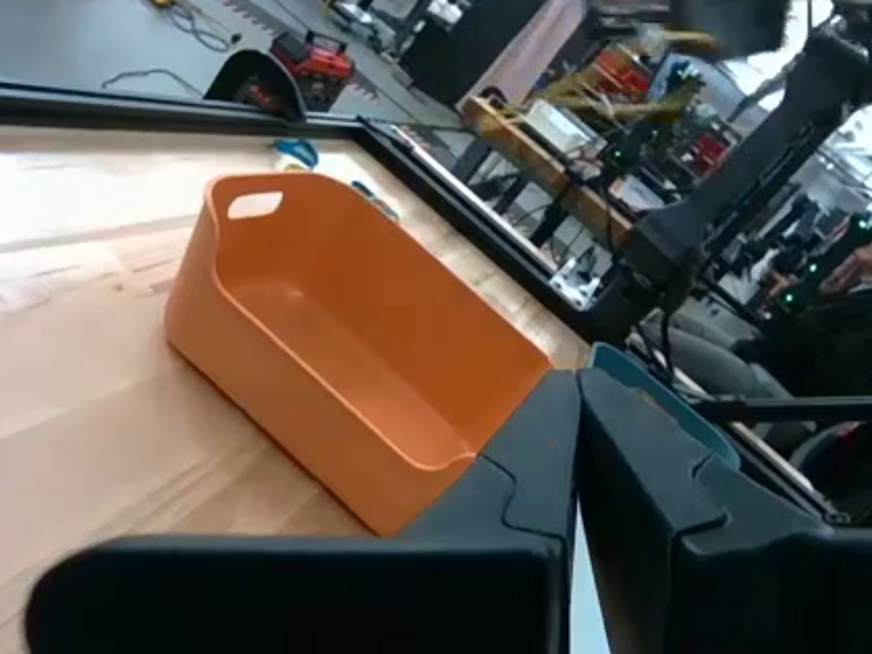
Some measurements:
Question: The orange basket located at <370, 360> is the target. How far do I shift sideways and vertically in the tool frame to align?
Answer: Shift 0.107 metres to the left and 0.137 metres down.

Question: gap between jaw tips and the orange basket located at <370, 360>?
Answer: Around 0.340 metres, I'd say.

